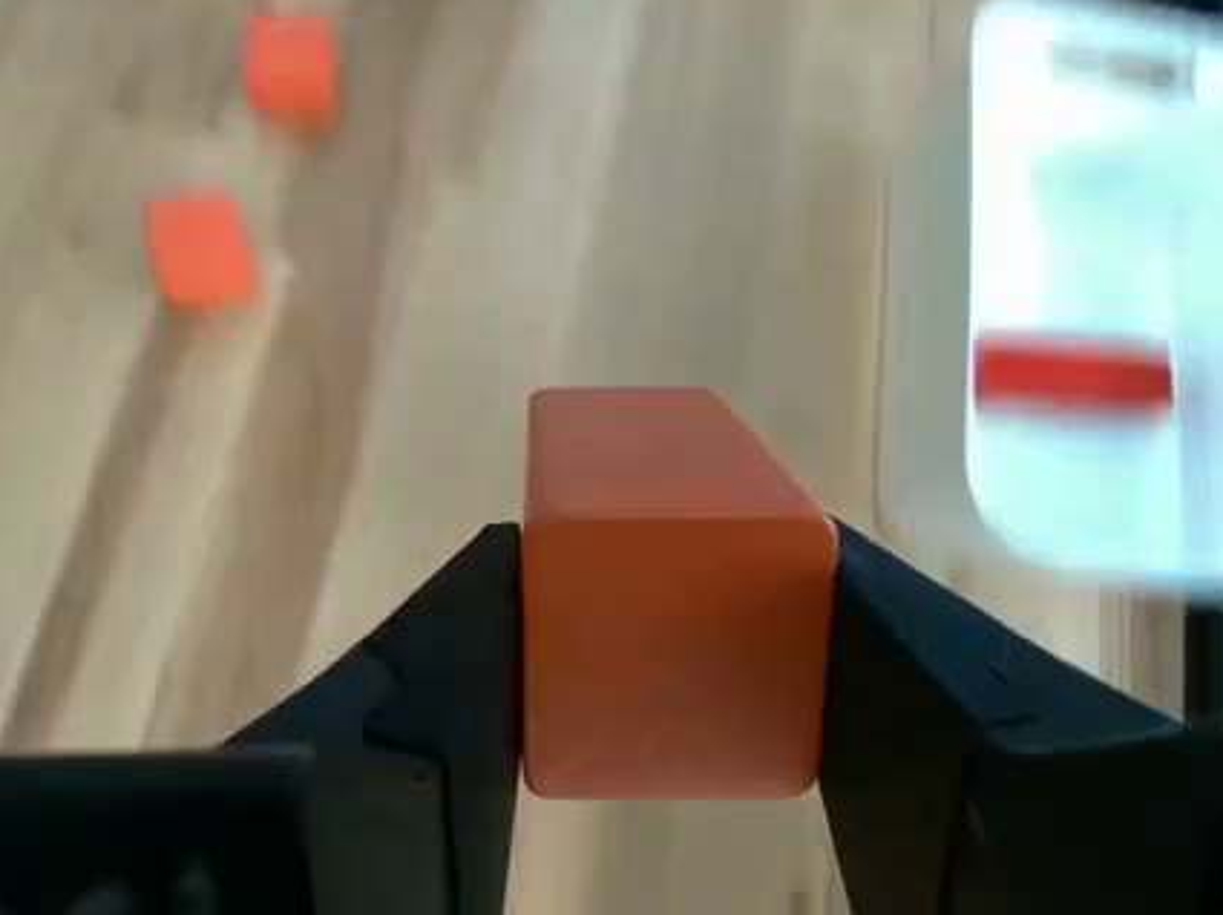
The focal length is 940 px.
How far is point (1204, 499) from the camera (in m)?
0.356
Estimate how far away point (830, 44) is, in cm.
41.3
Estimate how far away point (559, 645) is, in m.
0.089
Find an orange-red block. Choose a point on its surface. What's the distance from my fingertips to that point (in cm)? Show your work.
Where the fingertips would meet: pixel (657, 558), depth ≈ 10.9 cm
Orange-red block: pixel (677, 539), depth ≈ 8.7 cm
Ahead = object depth − fingertip depth = 8.7 − 10.9 = -2.2 cm
Right of the fingertips ≈ 0.0 cm
Down from the fingertips ≈ -0.5 cm
Distance = √(ahead² + right² + down²) = √((-2.2)² + 0.0² + (-0.5)²) = 2.3 cm
